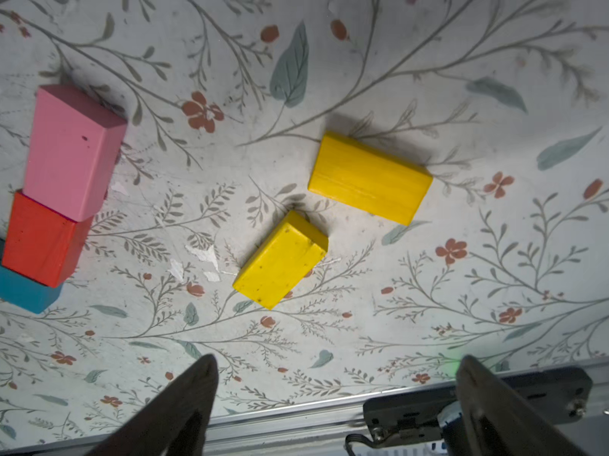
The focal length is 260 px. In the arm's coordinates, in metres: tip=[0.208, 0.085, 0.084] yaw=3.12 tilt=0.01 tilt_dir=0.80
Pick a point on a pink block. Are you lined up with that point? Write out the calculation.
Pink block: pixel (76, 138)
Spot straight below the gripper: (342, 246)
Offset right in the image ~ -0.127 m
Offset up in the image ~ 0.066 m
Image right, in the arm's axes = (cos(yaw), sin(yaw)) = (cos(3.12), sin(3.12)) = (-1.000, 0.022)
Image up, in the arm's axes = (-sin(yaw), cos(yaw)) = (-0.022, -1.000)
Move = offset right * image right + offset up * image up = -0.127 * (-1.000, 0.022) + 0.066 * (-0.022, -1.000) = (0.126, -0.069) m
Target = tip + move = (0.208, 0.085) + (0.126, -0.069) = (0.334, 0.016) m
Distance to move = sqrt(0.126**2 + (-0.069)**2) = 0.144 m
Lined up (within 0.02 m)? 0.144 >= 0.02, so no
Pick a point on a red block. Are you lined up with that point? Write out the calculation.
Red block: pixel (45, 239)
Spot straight below the gripper: (342, 246)
Offset right in the image ~ -0.172 m
Offset up in the image ~ 0.012 m
Image right, in the arm's axes = (cos(yaw), sin(yaw)) = (cos(3.12), sin(3.12)) = (-1.000, 0.022)
Image up, in the arm's axes = (-sin(yaw), cos(yaw)) = (-0.022, -1.000)
Move = offset right * image right + offset up * image up = -0.172 * (-1.000, 0.022) + 0.012 * (-0.022, -1.000) = (0.172, -0.016) m
Target = tip + move = (0.208, 0.085) + (0.172, -0.016) = (0.380, 0.069) m
Distance to move = sqrt(0.172**2 + (-0.016)**2) = 0.173 m
Lined up (within 0.02 m)? 0.173 >= 0.02, so no
